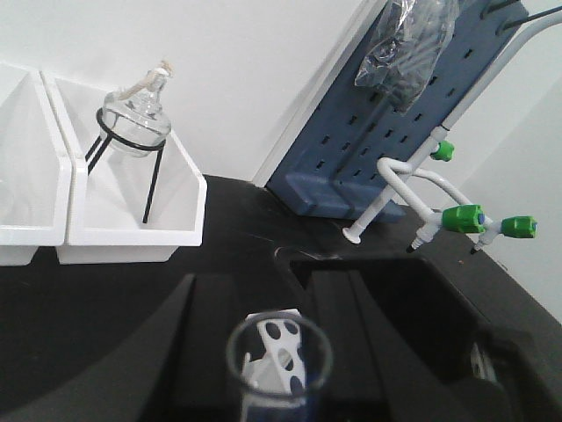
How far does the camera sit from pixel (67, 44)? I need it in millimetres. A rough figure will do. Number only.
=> 522
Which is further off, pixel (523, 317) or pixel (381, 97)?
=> pixel (523, 317)
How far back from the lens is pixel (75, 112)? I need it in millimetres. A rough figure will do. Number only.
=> 559
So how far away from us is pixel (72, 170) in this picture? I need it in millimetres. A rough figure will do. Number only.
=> 420
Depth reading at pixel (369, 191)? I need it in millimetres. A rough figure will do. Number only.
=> 1049
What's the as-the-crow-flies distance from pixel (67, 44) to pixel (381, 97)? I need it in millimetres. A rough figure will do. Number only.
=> 566
